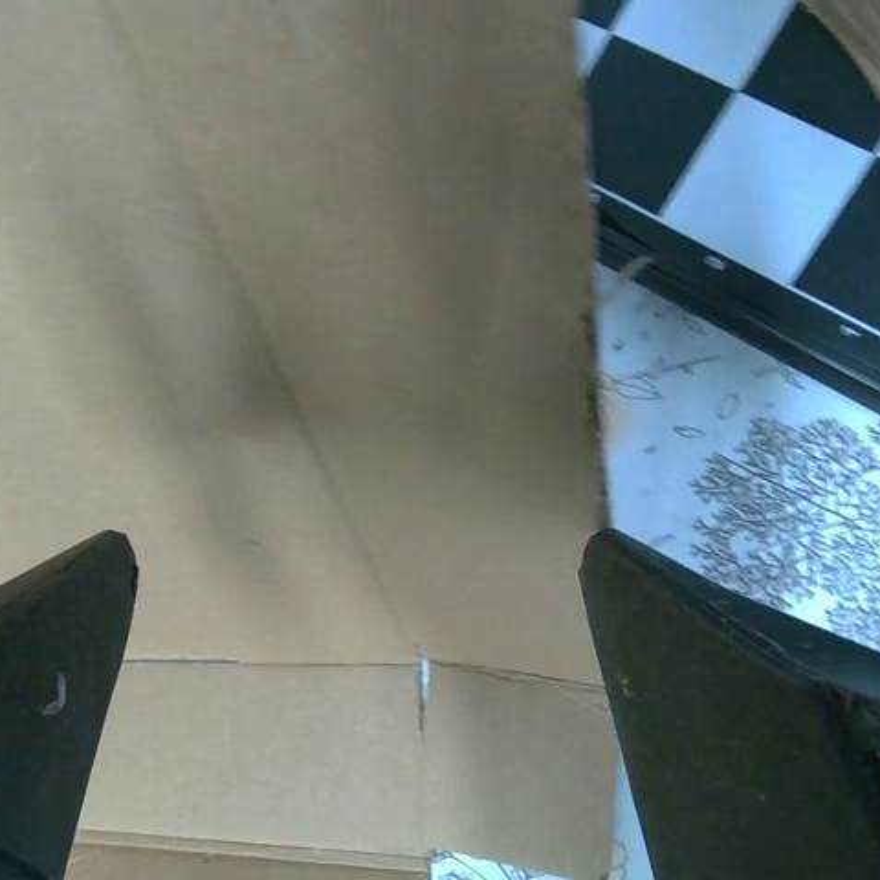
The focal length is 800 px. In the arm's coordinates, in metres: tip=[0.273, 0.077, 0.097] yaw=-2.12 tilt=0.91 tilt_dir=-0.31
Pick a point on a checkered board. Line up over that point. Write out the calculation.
Checkered board: pixel (858, 215)
Where the gripper would land: (397, 530)
Error right in the picture ≈ 0.104 m
Error up in the picture ≈ 0.073 m
Picture right, in the arm's axes = (cos(yaw), sin(yaw)) = (cos(-2.12), sin(-2.12)) = (-0.522, -0.853)
Picture up, in the arm's axes = (-sin(yaw), cos(yaw)) = (0.853, -0.522)
Move = error right * picture right + error up * picture up = 0.104 * (-0.522, -0.853) + 0.073 * (0.853, -0.522) = (0.008, -0.127) m
Goal = tip + move = (0.273, 0.077) + (0.008, -0.127) = (0.281, -0.050) m
Distance to move = sqrt(0.008^2 + (-0.127)^2) = 0.127 m
Lined up to begin with (within 0.02 m)? 0.127 >= 0.02, so no
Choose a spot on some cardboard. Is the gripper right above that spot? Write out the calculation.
Cardboard: pixel (59, 270)
Where the gripper would land: (397, 530)
Error right in the picture ≈ -0.042 m
Error up in the picture ≈ 0.048 m
Picture right, in the arm's axes = (cos(yaw), sin(yaw)) = (cos(-2.12), sin(-2.12)) = (-0.522, -0.853)
Picture up, in the arm's axes = (-sin(yaw), cos(yaw)) = (0.853, -0.522)
Move = error right * picture right + error up * picture up = -0.042 * (-0.522, -0.853) + 0.048 * (0.853, -0.522) = (0.063, 0.011) m
Goal = tip + move = (0.273, 0.077) + (0.063, 0.011) = (0.336, 0.088) m
Distance to move = sqrt(0.063^2 + 0.011^2) = 0.064 m
Lined up (within 0.02 m)? 0.064 >= 0.02, so no
